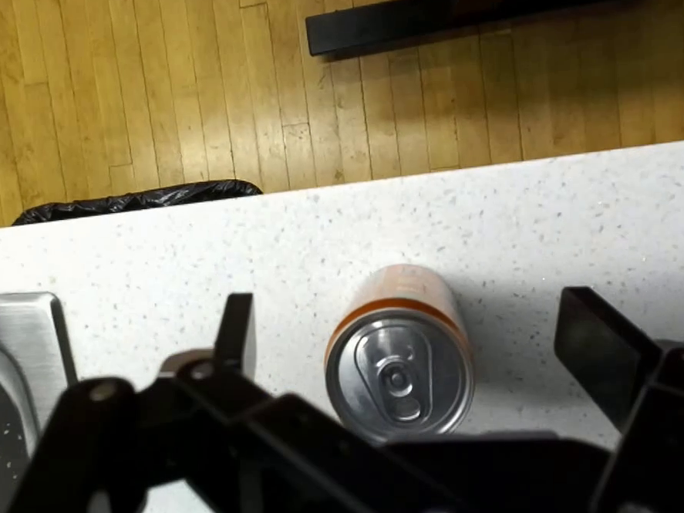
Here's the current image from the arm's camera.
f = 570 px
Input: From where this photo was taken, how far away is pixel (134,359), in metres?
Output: Approximately 0.326 metres.
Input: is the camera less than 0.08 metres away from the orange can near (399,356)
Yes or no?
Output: no
